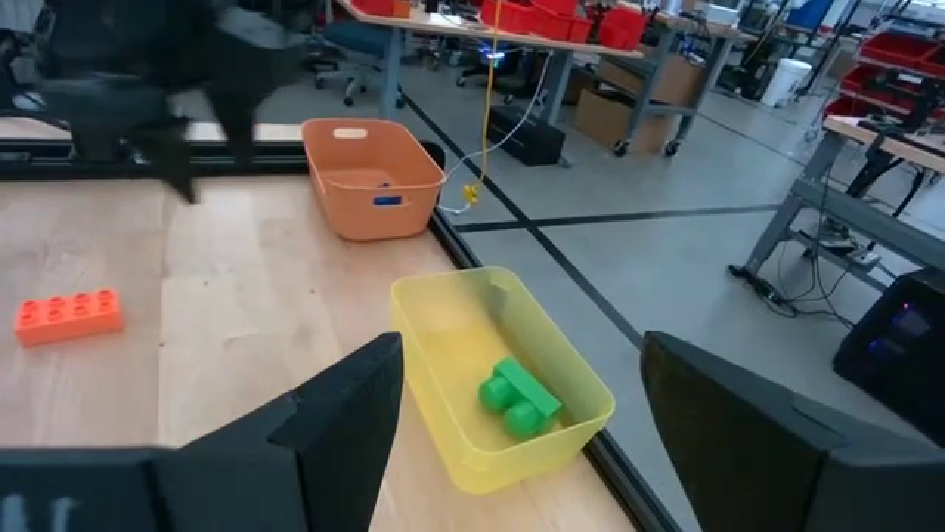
The orange block at (61, 318) sits toward which compass direction, west or east, if this photo was taken with the camera level and looking north?
Answer: West
Once the picture is given a quarter turn to the right, is the green block at (517, 398) positioned higher or lower than the orange block at (61, 318)?
Answer: Lower
